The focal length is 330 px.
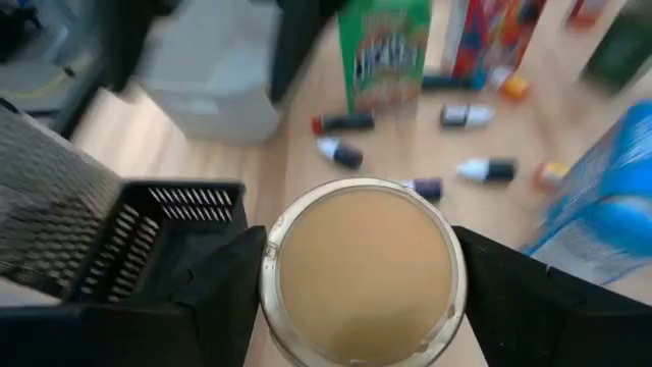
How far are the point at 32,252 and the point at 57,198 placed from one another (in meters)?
0.045

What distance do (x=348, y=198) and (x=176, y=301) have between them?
53mm

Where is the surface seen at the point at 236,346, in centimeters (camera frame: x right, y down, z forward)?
(-2.2, 3.9, 7.9)

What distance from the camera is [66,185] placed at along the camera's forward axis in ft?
0.861

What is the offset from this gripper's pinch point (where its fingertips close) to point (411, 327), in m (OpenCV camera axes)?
(0.010, 0.016, -0.028)

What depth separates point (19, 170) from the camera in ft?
0.746

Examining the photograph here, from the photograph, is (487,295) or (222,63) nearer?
(487,295)

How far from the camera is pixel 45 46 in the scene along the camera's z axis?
2213 millimetres

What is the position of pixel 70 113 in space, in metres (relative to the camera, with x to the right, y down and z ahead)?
(-0.329, -0.093, 0.416)

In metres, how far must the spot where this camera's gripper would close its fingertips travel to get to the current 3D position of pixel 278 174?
0.237

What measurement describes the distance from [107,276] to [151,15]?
211 millimetres

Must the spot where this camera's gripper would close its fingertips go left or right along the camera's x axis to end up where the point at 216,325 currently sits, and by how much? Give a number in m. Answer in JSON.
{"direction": "left", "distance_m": 0.034}

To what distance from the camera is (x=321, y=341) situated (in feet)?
0.267

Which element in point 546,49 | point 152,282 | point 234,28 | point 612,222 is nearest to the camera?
point 612,222

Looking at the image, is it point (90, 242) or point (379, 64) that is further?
point (379, 64)

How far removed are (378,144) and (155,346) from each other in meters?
0.310

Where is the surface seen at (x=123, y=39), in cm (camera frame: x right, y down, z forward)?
(-8.1, -5.8, 12.9)

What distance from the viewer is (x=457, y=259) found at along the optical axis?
88 mm

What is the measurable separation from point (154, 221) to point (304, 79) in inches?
9.44

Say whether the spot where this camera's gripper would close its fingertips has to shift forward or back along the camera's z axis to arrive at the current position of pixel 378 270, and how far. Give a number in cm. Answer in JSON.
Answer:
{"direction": "back", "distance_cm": 2.2}

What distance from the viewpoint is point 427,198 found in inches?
11.39

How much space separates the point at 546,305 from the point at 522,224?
246mm

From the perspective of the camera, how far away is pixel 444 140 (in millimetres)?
334

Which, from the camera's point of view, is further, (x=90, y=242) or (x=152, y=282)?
(x=152, y=282)

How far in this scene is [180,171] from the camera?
0.355 meters

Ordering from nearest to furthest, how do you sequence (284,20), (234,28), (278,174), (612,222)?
(284,20)
(612,222)
(278,174)
(234,28)

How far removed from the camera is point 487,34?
0.324 meters
